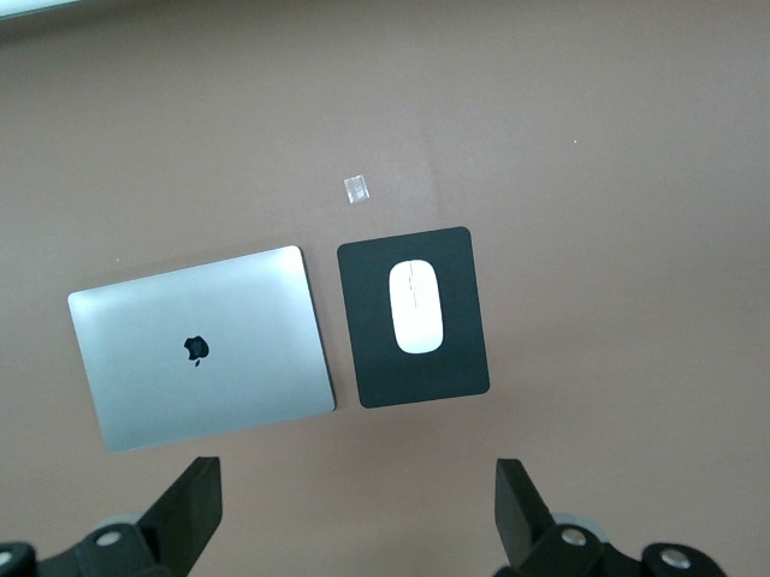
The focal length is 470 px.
Q1. What about the mouse, within 20 cm of the jaw tips?
A1. No

